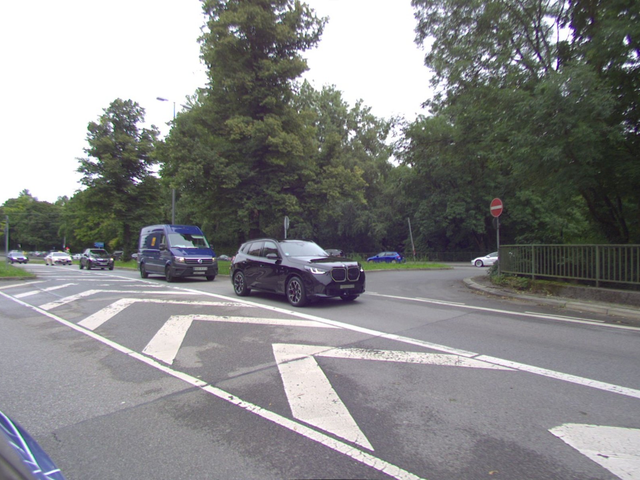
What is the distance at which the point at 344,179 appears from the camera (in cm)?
2319

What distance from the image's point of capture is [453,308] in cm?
924

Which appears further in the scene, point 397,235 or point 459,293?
point 397,235

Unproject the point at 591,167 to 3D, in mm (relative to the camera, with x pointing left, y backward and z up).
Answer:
(-8542, -12208, 2229)

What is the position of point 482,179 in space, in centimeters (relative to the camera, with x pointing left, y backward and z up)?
(-1907, -4601, 694)

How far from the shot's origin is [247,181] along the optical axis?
891 inches

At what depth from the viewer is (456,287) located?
1378 centimetres

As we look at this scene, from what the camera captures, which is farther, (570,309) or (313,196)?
(313,196)

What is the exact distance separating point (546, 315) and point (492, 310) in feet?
3.85

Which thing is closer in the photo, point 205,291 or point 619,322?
point 619,322

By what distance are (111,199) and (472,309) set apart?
40.1 metres

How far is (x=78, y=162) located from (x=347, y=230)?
30.0m

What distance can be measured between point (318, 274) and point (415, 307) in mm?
2477

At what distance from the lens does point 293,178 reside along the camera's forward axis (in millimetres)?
23113

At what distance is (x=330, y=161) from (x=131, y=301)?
48.6ft

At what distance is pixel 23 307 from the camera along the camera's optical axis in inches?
418

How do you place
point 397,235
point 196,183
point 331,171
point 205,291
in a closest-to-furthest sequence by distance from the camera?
point 205,291
point 196,183
point 331,171
point 397,235

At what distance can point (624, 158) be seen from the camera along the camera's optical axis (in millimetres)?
12807

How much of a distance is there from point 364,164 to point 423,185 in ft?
34.1

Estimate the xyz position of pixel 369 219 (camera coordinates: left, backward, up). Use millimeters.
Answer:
(-6269, -50199, 2570)

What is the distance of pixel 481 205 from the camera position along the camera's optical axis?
135ft

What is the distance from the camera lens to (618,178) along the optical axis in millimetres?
14603

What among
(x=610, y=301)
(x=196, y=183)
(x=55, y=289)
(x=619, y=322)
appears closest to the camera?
(x=619, y=322)
